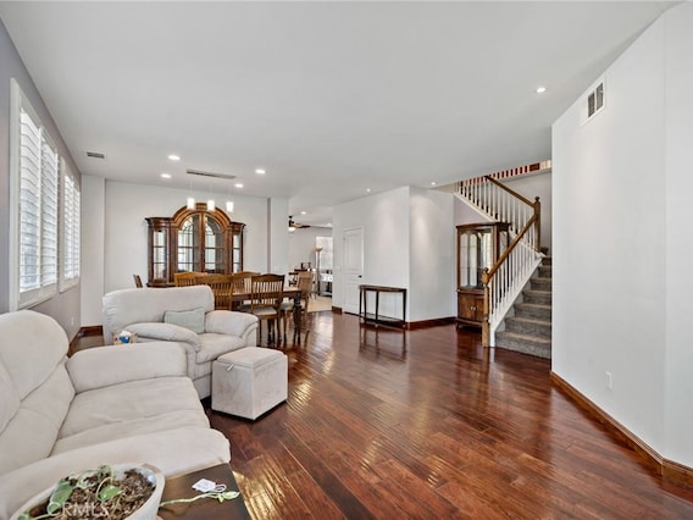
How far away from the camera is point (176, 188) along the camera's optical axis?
6.55 m

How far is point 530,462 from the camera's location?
2.10m

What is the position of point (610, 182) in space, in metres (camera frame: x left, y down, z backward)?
(-1.97, -0.58, -2.56)

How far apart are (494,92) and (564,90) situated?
58cm

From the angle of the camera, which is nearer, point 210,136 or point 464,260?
point 210,136

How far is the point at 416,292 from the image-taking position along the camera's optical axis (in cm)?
636

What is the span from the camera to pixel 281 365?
2.93 metres

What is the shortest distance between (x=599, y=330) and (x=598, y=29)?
2.10 metres

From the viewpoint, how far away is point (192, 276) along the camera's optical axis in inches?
182

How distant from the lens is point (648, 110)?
212 cm

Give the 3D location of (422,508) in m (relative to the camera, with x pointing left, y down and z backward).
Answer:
(-0.38, 1.22, -1.70)

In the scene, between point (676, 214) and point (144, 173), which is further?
point (144, 173)

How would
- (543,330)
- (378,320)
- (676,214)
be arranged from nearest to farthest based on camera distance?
(676,214) < (543,330) < (378,320)

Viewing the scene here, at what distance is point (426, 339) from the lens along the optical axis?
5.36 metres

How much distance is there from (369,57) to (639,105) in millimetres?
1786

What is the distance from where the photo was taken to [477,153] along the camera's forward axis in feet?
14.4

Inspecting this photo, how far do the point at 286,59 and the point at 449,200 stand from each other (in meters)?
5.17

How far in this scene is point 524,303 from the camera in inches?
205

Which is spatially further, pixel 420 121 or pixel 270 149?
pixel 270 149

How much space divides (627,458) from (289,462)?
82.1 inches

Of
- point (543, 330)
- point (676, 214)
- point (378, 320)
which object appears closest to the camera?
point (676, 214)

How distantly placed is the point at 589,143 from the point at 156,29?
3269 millimetres

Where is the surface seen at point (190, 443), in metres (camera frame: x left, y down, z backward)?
(0.55, 0.65, -1.23)
